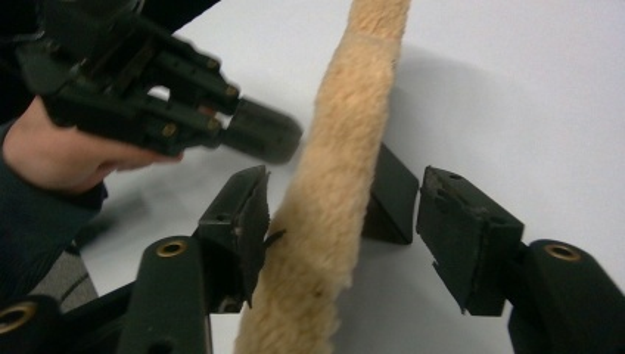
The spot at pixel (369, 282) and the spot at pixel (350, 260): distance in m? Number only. 0.109
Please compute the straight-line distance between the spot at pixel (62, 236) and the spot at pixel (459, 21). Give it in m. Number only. 0.404
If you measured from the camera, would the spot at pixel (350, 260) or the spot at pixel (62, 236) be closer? spot at pixel (350, 260)
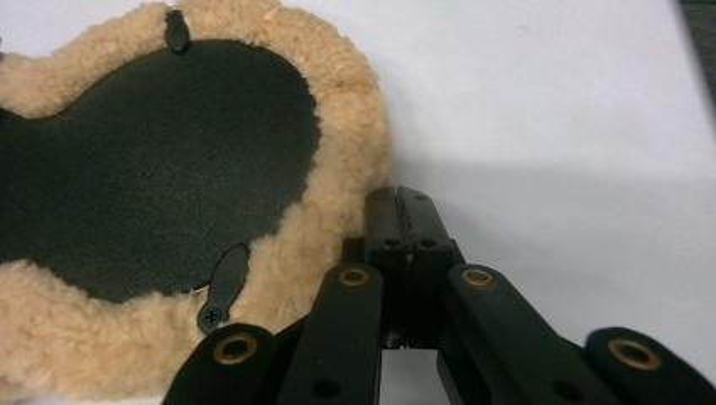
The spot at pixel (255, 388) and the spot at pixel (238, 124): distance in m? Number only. 0.109
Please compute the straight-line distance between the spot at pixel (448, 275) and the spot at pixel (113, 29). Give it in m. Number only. 0.184
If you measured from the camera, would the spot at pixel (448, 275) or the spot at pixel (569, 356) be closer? spot at pixel (569, 356)
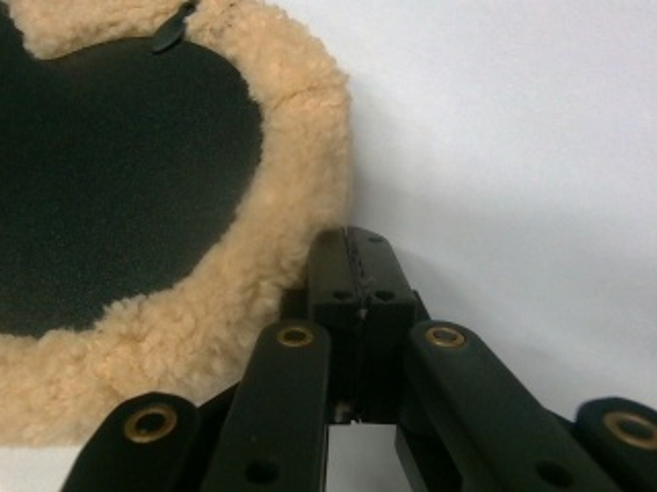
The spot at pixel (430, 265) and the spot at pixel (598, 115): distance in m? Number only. 0.069
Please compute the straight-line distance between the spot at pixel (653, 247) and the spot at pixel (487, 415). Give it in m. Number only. 0.086
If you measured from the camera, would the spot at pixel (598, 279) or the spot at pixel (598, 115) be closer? spot at pixel (598, 279)
